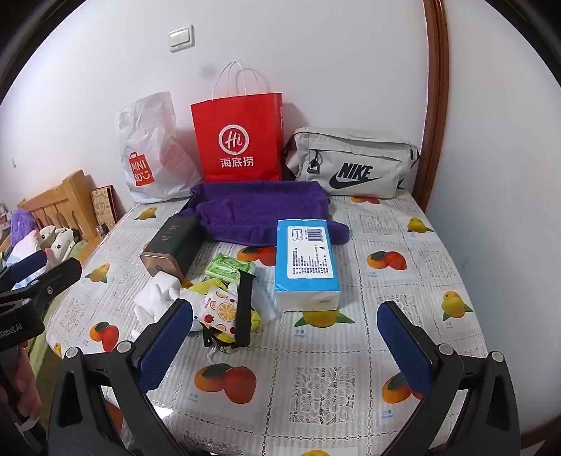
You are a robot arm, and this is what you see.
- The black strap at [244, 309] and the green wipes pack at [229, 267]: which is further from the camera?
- The green wipes pack is further away.
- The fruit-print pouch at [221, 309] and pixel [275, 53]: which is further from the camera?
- Pixel [275, 53] is further away.
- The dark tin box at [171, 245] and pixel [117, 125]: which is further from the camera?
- Pixel [117, 125] is further away.
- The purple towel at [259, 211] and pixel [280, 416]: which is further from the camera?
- The purple towel at [259, 211] is further away.
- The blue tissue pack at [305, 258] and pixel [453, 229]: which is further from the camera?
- Pixel [453, 229] is further away.
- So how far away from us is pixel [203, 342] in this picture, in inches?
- Estimated at 10 inches.
